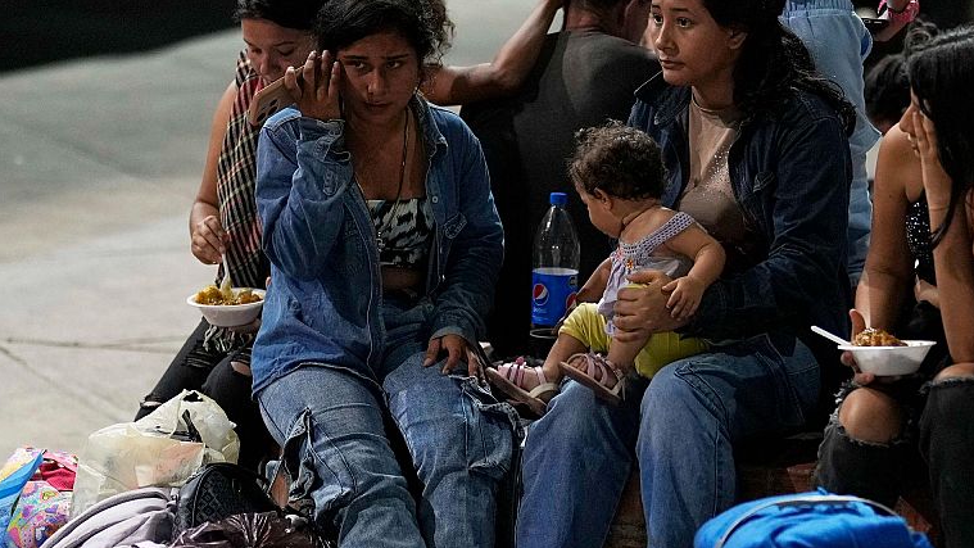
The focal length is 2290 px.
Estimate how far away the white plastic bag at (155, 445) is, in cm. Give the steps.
Endpoints: (73, 489), (234, 425)
Physical size: about 35.9 cm
Size in pixels = sqrt((234 - 73)^2 + (489 - 425)^2) = 173 px
Depth = focal length * physical size / size in pixels = 2290 * 35.9 / 173 = 475.2 cm
